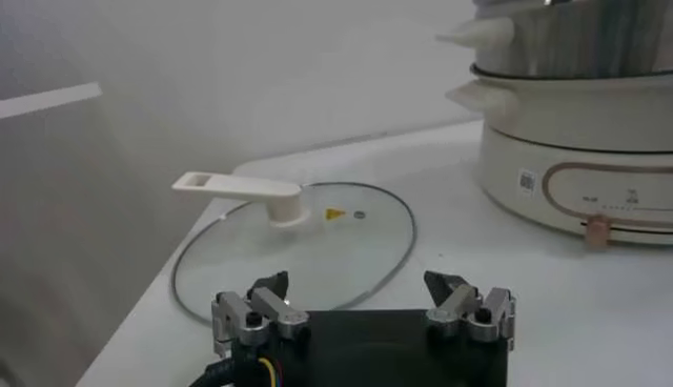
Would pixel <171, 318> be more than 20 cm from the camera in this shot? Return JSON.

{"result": true}

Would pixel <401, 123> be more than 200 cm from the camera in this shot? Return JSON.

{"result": false}

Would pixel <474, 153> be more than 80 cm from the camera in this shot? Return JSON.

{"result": false}

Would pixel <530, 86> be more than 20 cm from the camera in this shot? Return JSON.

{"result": true}

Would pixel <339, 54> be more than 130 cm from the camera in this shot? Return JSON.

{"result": false}

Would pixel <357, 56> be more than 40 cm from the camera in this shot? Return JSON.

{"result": true}

